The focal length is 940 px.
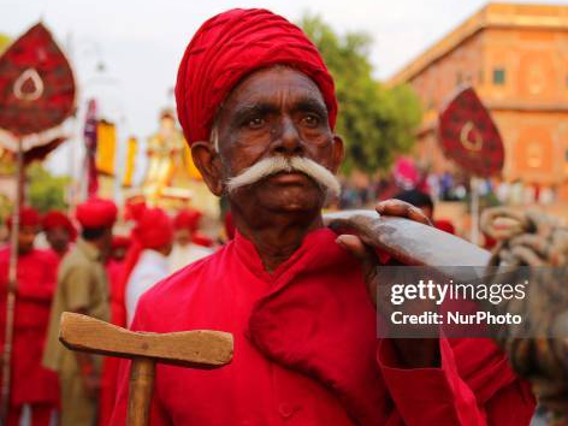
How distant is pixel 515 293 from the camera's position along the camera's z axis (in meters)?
1.13

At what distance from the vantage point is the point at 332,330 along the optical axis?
6.26 ft

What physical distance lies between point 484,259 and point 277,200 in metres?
0.80

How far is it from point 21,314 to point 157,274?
238 centimetres

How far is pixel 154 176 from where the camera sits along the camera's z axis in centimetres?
1731

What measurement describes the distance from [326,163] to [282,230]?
184 millimetres

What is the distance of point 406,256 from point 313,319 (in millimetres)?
481

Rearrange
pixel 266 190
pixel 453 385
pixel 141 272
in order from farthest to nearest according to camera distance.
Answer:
pixel 141 272, pixel 266 190, pixel 453 385

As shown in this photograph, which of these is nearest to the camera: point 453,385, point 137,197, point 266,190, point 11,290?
point 453,385

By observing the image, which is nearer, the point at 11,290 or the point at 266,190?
the point at 266,190

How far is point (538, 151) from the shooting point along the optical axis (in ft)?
171

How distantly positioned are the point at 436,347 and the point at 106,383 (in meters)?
4.46

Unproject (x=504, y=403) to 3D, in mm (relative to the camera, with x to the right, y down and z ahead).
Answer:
(447, 386, 1879)

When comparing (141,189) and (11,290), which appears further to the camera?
(141,189)

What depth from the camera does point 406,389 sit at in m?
1.69

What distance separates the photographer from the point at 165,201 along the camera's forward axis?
57.8 feet

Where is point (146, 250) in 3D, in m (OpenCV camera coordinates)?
(-0.86, 0.24, 5.86)

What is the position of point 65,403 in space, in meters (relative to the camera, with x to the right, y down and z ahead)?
(-1.46, 1.27, 6.28)

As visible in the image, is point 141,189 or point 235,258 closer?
point 235,258

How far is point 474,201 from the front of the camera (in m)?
9.46

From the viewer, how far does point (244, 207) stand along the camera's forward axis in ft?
7.01

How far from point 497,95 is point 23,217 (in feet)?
153

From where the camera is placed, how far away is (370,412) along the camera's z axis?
1.84 m
